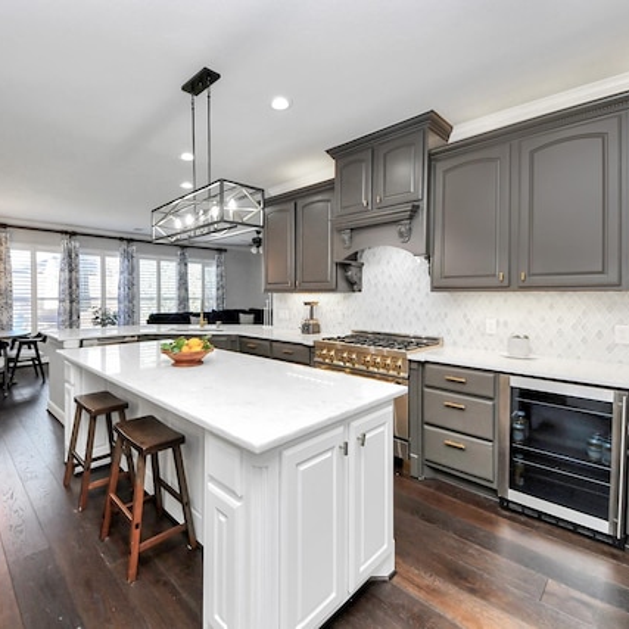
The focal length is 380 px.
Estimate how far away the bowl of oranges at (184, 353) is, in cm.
238.9
